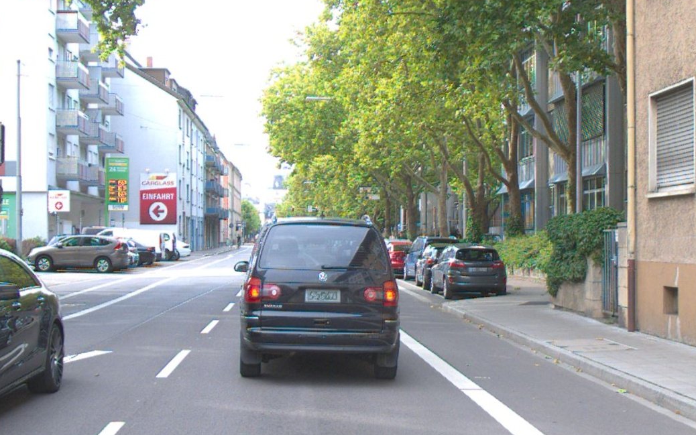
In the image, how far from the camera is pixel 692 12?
1481 cm

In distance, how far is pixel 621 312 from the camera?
18.0 metres

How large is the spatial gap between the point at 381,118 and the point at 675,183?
30.8m

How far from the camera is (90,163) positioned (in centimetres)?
7771

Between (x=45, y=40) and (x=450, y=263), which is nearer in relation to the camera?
(x=450, y=263)

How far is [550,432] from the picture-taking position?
338 inches

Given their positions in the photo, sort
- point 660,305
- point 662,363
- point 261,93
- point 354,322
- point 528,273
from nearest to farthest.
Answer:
1. point 354,322
2. point 662,363
3. point 660,305
4. point 528,273
5. point 261,93

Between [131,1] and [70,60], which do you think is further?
[70,60]

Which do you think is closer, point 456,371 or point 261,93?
point 456,371

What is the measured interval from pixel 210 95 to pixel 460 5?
3736 cm

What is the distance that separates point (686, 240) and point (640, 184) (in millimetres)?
2035

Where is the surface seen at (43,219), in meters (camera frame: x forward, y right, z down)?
(63.76, -18.01, 0.13)

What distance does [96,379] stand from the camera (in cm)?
1147

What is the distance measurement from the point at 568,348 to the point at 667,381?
3.65 m

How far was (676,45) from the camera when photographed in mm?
15390

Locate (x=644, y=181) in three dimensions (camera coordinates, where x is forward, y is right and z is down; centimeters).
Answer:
(1675, 457, -53)

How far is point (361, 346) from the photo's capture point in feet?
35.6

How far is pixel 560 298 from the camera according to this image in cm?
2191

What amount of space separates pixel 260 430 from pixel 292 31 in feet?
198

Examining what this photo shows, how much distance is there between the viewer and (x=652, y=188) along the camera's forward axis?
16419mm

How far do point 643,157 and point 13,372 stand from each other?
1097cm

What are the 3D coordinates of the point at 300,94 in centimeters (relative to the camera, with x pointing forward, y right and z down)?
(6557, -291, -710)

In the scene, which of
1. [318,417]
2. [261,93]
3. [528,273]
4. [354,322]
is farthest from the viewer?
[261,93]
